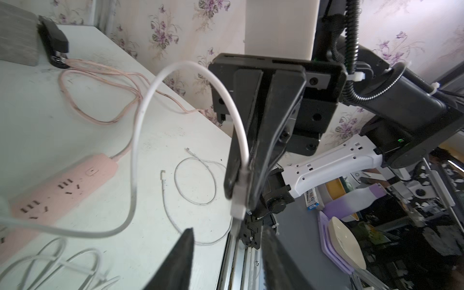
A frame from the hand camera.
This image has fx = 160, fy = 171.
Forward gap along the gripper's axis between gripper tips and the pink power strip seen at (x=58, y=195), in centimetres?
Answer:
11.8 cm from the fingertips.
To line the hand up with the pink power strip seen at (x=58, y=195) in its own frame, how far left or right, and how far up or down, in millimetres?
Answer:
It's 250 mm left and 85 mm down in the gripper's frame.
